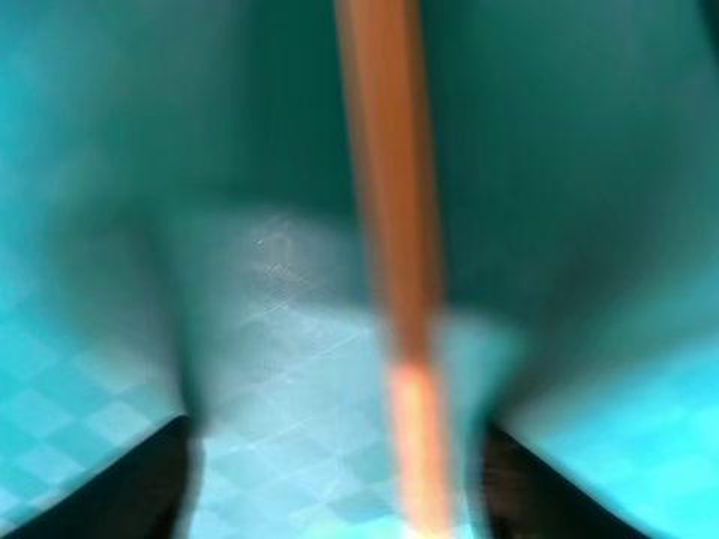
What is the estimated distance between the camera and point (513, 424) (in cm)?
9.8

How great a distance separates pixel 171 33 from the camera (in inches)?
2.40

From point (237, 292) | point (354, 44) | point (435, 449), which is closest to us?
point (354, 44)

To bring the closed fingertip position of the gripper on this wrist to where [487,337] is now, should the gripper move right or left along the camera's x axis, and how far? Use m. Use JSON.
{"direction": "right", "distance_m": 0.028}

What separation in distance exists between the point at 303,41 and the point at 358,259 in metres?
0.033

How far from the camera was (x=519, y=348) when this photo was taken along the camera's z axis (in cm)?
8.8

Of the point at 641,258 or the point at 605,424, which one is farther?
the point at 605,424

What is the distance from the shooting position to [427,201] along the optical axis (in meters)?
0.073

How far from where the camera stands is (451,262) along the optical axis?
0.258 feet

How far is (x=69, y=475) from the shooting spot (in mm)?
108

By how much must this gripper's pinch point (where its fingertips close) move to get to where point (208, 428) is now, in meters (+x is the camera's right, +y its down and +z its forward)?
(-0.026, 0.000, 0.006)

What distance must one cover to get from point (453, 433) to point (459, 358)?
20mm

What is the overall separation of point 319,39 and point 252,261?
0.116 feet

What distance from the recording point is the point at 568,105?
0.065 metres

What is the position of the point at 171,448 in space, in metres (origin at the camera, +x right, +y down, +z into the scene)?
(-0.031, 0.029, 0.078)

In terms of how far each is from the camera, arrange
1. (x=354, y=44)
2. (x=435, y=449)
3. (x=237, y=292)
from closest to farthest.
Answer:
(x=354, y=44) < (x=237, y=292) < (x=435, y=449)

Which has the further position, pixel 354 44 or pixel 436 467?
pixel 436 467

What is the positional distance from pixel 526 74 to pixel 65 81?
0.202ft

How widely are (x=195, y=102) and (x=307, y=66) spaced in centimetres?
1.6

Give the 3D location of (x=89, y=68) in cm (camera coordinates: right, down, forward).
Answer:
(-3.6, -2.7, 6.3)

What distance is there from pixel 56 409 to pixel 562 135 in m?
0.106

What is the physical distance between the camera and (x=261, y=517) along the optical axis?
0.386ft

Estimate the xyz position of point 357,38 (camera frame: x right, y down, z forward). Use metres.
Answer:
(0.000, -0.029, 0.061)

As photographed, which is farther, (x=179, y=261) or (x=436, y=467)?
(x=436, y=467)

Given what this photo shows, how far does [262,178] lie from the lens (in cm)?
7.1

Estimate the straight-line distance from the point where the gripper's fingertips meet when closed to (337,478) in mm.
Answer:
19

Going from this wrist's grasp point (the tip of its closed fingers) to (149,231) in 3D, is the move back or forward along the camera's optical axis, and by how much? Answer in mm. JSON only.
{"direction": "back", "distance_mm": 19}
